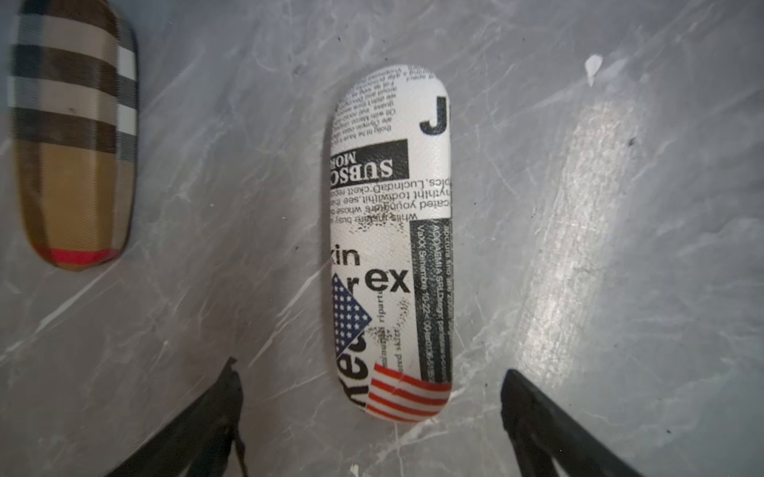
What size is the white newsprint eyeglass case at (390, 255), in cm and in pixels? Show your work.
Physical span ≈ 15.5 cm
Opposite edges: (388, 67), (393, 420)
Apparent span = √((393 - 388)² + (420 - 67)²) = 353 px
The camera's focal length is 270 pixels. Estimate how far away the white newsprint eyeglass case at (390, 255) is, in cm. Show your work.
Distance from the camera = focal length × physical span / apparent span = 270 × 15.5 / 353 = 11.9 cm
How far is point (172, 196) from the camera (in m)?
0.183
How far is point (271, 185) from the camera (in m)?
0.168
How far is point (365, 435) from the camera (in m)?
0.165
